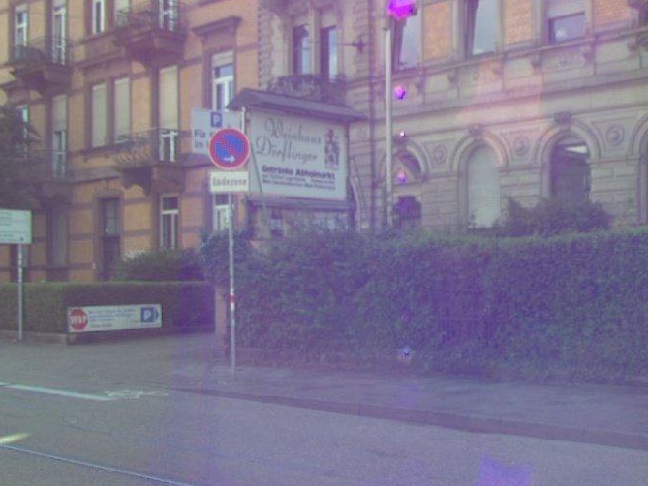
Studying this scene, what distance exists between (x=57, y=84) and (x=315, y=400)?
76.4 ft

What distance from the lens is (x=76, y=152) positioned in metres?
32.5

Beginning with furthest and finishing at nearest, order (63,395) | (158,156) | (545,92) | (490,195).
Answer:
1. (158,156)
2. (490,195)
3. (545,92)
4. (63,395)

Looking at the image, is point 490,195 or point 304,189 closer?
point 304,189

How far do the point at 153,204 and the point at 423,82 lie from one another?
10.8 metres

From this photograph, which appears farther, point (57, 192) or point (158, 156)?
point (57, 192)

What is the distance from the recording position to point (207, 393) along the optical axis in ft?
44.0

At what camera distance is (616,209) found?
18350 mm

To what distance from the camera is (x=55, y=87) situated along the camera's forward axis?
107 ft

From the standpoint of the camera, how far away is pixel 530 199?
19833mm

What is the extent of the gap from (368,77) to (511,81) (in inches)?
162

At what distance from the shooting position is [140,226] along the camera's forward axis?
2978 centimetres

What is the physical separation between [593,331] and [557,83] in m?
8.57

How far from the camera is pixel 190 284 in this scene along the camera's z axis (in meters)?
26.0

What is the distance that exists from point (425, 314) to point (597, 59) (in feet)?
25.0

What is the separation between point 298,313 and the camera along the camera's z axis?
15.7 m

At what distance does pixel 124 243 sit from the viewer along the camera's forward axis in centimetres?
3050

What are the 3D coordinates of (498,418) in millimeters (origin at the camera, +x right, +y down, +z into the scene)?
(1837, 1793, 10030)

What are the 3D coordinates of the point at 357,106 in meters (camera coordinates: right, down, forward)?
(0.83, -3.17, 23.22)

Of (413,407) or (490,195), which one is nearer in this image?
(413,407)

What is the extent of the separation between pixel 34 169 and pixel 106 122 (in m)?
4.55

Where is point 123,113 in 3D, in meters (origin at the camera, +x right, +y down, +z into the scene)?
(-6.25, -3.93, 30.96)

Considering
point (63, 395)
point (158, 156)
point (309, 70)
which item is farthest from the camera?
point (158, 156)
